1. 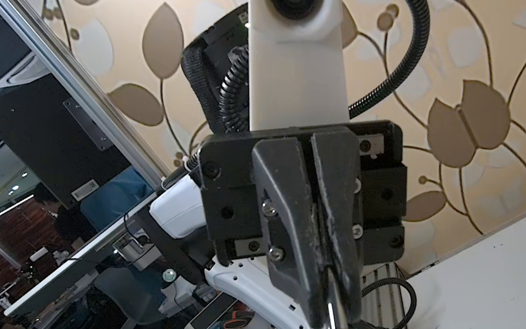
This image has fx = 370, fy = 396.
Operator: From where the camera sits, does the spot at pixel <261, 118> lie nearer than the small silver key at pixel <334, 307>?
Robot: No.
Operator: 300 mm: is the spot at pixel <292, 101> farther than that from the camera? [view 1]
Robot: No.
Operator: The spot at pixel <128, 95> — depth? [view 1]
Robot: 766 mm.
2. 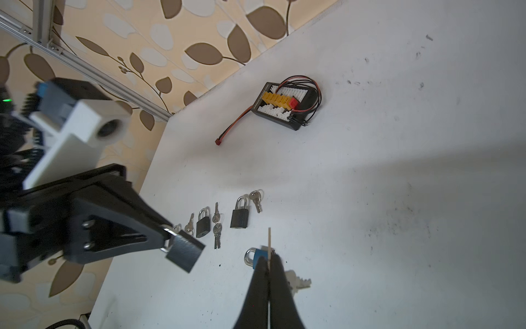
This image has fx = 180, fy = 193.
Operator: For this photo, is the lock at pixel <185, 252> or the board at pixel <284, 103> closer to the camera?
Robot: The lock.
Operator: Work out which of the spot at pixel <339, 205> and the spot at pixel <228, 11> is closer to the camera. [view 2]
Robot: The spot at pixel <339, 205>.
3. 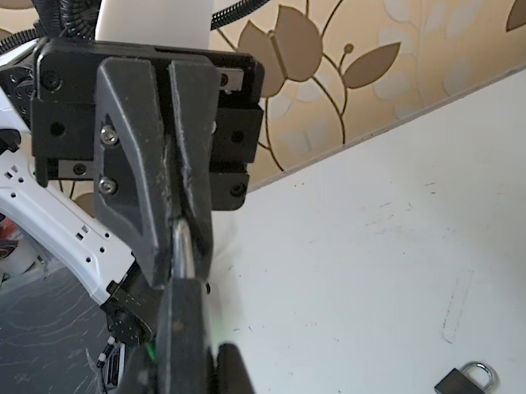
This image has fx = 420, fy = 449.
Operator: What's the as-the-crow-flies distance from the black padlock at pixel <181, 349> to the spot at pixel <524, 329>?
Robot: 491 mm.
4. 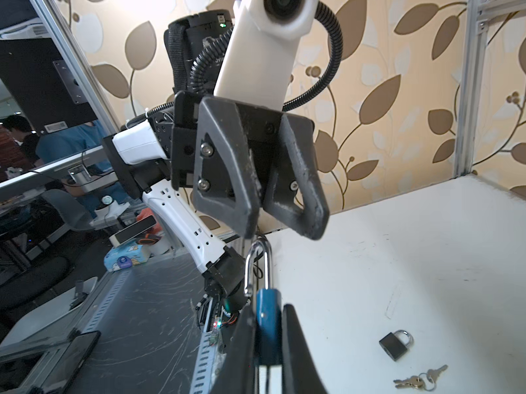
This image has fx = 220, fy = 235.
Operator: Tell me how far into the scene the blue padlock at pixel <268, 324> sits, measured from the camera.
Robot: 81 mm.
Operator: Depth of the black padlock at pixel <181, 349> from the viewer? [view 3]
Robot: 87 mm.
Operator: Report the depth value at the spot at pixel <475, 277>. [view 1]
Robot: 555 mm.
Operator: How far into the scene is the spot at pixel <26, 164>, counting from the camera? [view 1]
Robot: 846 mm.
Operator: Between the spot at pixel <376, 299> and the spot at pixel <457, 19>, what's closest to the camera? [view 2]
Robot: The spot at pixel <376, 299>.
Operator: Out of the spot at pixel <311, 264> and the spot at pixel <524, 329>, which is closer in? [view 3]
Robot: The spot at pixel <524, 329>.
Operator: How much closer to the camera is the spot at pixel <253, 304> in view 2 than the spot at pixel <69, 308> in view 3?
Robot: 645 mm.
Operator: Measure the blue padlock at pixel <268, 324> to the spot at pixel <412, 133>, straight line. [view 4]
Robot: 815 mm.
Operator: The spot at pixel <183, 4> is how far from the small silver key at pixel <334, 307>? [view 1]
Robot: 667 mm.
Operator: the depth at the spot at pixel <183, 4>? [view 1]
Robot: 686 mm.
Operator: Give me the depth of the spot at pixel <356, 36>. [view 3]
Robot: 745 mm.
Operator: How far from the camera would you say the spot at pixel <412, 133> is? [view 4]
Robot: 695 mm.
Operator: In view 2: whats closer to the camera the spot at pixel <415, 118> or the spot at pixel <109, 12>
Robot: The spot at pixel <415, 118>.
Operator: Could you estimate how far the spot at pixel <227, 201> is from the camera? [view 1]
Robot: 184 mm.
